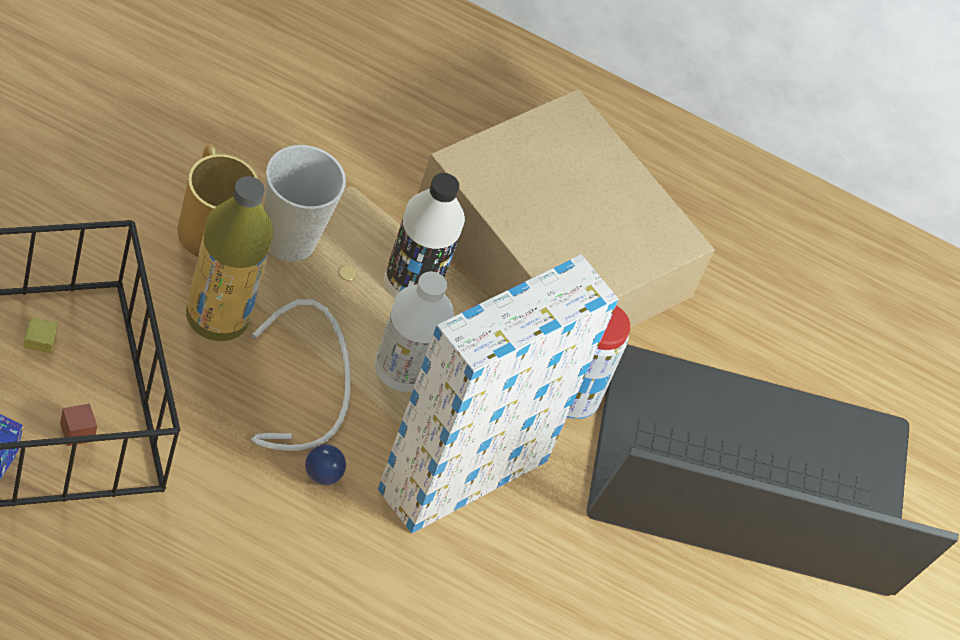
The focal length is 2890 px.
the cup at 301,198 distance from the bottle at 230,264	0.22 meters.
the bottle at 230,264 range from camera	2.97 meters.
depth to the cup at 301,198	3.17 meters.
